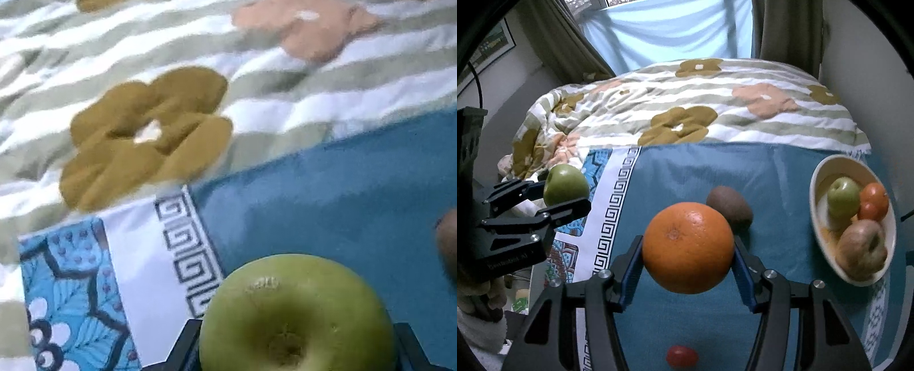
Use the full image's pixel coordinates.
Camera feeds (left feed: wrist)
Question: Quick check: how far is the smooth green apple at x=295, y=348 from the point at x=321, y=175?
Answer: 0.210 metres

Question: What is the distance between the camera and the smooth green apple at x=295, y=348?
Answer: 0.083 metres

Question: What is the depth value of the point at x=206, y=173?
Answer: 0.515 metres

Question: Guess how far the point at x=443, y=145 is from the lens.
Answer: 0.296 metres

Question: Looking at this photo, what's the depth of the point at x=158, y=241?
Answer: 0.256 metres

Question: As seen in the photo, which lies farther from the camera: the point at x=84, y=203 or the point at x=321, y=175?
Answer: the point at x=84, y=203

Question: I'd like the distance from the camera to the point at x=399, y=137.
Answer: 0.302 metres

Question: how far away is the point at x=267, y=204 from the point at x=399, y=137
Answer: 0.124 metres

